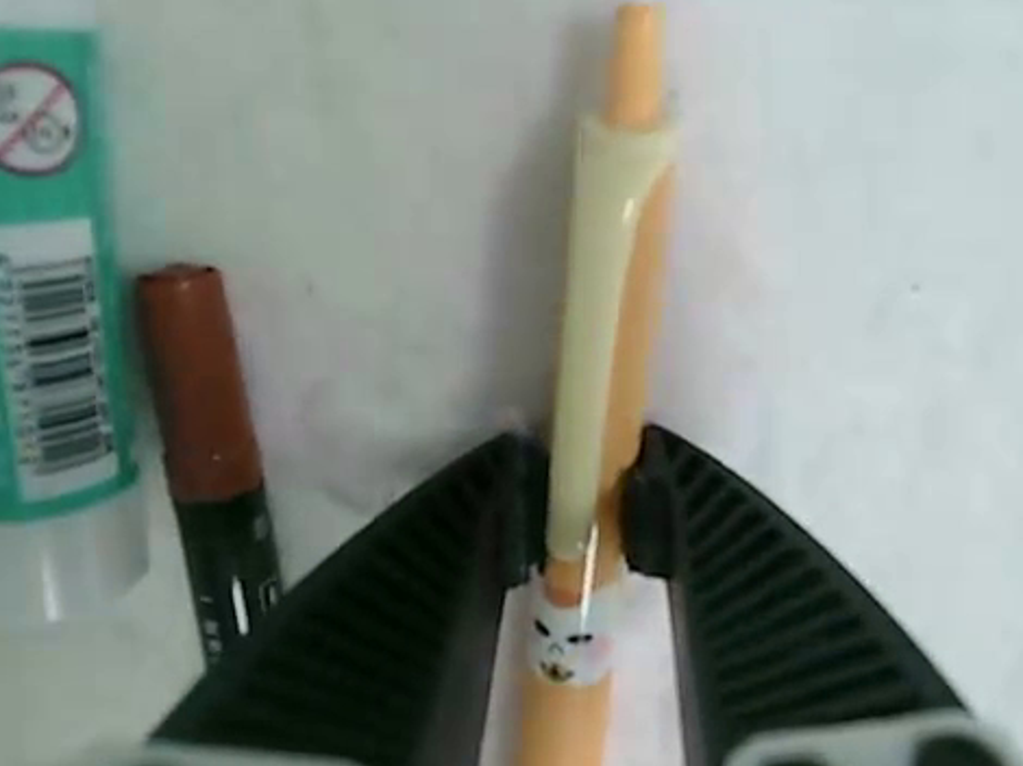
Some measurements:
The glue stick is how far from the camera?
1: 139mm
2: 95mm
2
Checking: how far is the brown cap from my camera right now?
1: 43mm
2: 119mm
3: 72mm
2
